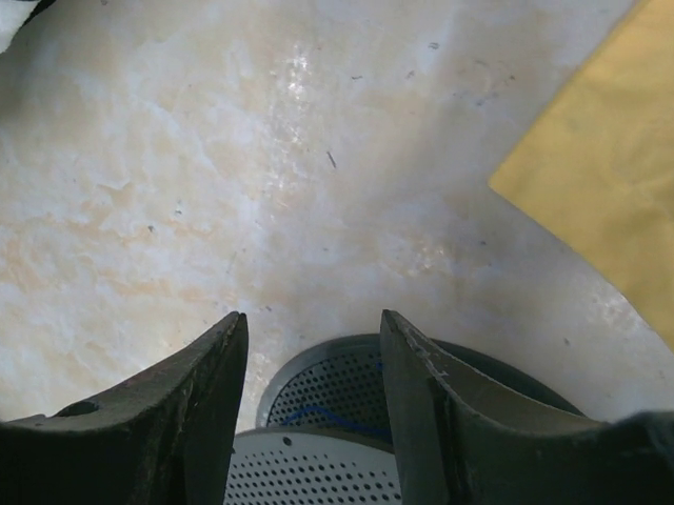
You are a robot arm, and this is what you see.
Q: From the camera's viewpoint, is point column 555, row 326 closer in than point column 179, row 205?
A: Yes
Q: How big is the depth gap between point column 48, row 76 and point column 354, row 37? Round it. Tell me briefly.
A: Estimated 7 cm.
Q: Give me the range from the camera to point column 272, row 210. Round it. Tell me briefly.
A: Depth: 21 cm.
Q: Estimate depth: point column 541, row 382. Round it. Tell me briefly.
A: About 18 cm.
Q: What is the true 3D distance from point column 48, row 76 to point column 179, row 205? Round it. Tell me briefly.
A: Around 10 cm.
